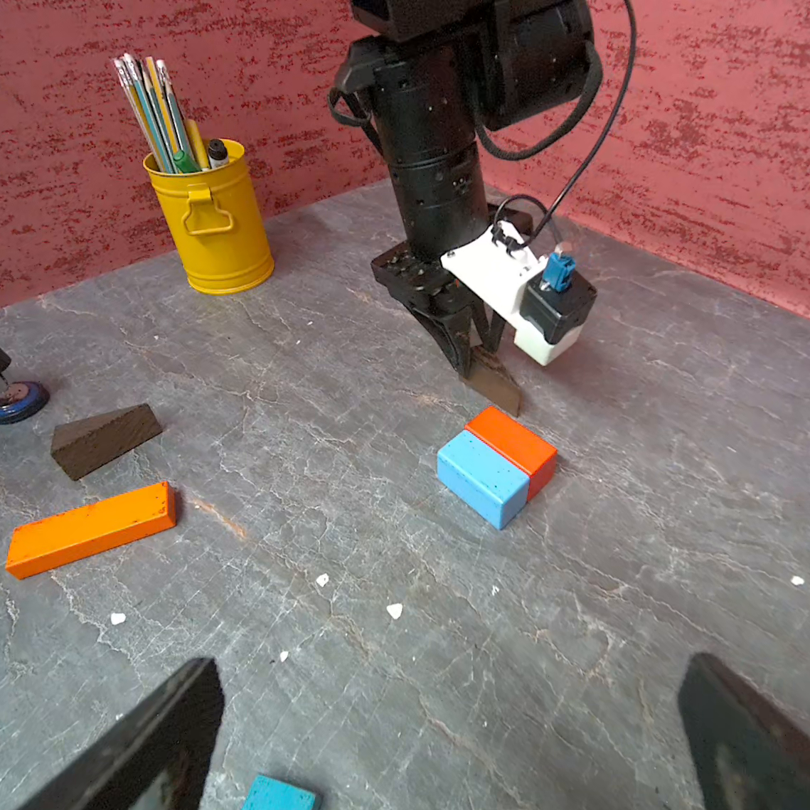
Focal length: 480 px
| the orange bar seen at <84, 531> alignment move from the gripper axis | Left by 22.5 centimetres, down by 10.4 centimetres |
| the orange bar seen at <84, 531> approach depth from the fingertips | 17.2 centimetres |
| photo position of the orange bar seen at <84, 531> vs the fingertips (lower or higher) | Higher |
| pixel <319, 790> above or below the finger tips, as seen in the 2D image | Below |
